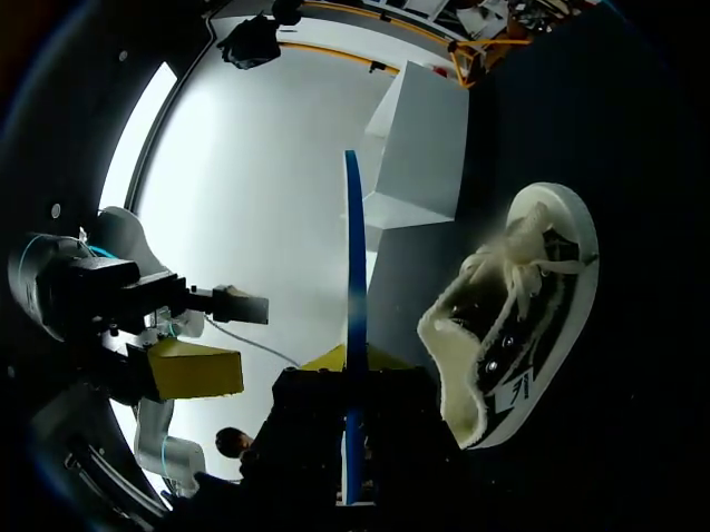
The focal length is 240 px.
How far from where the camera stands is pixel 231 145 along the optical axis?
1.309 metres

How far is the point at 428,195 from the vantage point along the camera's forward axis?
0.340 meters

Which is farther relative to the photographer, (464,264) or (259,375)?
(259,375)

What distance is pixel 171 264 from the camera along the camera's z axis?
1.345 m

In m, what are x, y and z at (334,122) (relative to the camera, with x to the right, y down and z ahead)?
(-0.137, -0.963, 1.375)

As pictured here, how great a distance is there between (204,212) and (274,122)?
0.776 m

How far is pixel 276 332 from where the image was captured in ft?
5.164

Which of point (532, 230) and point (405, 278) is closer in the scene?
point (532, 230)

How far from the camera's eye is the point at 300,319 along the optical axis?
1.588m

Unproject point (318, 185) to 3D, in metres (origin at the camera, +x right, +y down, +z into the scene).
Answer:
(-0.239, -0.523, 1.454)

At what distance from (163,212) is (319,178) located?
120.9cm

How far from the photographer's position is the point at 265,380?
4.880ft

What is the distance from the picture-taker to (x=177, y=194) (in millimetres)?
1288

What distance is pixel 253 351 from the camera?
145.4 centimetres

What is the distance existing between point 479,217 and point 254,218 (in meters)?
1.433

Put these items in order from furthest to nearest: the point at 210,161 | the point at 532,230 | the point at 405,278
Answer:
the point at 210,161 → the point at 405,278 → the point at 532,230

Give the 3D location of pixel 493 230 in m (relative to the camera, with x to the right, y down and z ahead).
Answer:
(0.173, -0.044, 0.257)

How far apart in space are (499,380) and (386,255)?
20.84 inches

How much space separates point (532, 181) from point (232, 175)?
1628 mm

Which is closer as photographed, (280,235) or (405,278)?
(405,278)

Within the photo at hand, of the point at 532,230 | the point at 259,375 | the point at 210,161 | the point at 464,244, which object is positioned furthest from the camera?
the point at 259,375

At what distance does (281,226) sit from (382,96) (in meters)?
1.172

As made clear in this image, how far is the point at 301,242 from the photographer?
150.8 cm
